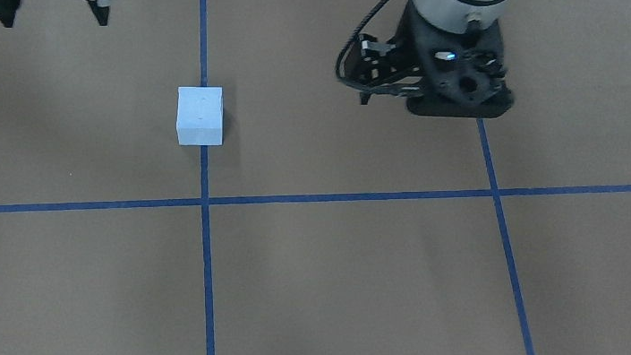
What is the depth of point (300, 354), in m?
0.759
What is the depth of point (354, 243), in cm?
81.9
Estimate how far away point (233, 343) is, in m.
0.760
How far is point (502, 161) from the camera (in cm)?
88.1
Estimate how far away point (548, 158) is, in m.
0.886
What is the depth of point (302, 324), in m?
0.775
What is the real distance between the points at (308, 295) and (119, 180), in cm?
29.4
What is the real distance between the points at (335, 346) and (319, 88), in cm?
36.1
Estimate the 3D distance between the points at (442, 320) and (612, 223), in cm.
28.5
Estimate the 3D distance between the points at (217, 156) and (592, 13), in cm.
65.9
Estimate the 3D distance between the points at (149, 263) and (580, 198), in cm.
59.7
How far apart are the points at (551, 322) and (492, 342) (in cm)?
8.5
